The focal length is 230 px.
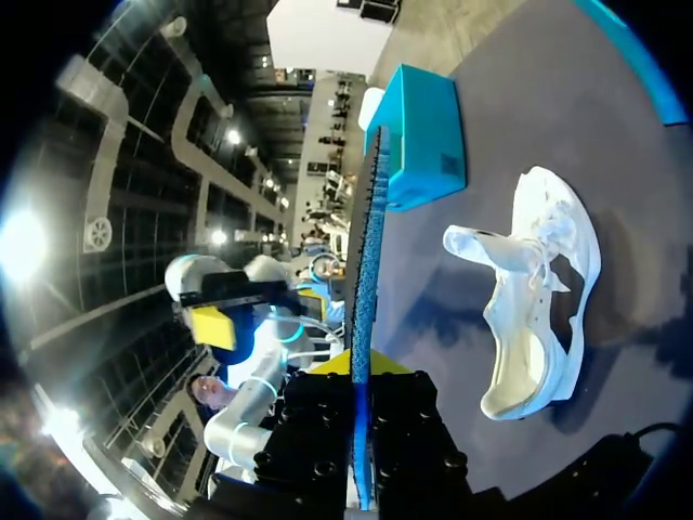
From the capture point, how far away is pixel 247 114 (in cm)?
594.3

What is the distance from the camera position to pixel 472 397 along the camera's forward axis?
0.341 meters

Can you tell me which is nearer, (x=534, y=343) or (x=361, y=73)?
(x=534, y=343)

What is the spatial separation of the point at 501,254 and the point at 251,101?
858.3 cm

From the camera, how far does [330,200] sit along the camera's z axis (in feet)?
21.193

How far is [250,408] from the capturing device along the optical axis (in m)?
0.449

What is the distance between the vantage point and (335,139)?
20.489ft

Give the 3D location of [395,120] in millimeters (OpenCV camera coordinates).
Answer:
(109, -465, 617)

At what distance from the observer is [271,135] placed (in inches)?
259.39

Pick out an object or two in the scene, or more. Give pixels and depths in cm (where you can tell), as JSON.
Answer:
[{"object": "insole", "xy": [363, 304]}, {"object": "shoe", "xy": [536, 294], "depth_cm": 15.5}]

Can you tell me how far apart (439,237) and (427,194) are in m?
0.106

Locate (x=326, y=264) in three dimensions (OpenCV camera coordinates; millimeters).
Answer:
(-523, -23, 3369)

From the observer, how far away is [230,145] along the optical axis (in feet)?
19.286

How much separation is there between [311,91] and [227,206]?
455.0cm

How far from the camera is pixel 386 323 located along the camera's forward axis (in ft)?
2.888

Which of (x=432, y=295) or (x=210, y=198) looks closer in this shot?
(x=432, y=295)

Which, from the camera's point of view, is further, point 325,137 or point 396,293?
point 325,137

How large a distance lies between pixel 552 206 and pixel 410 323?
0.545 m
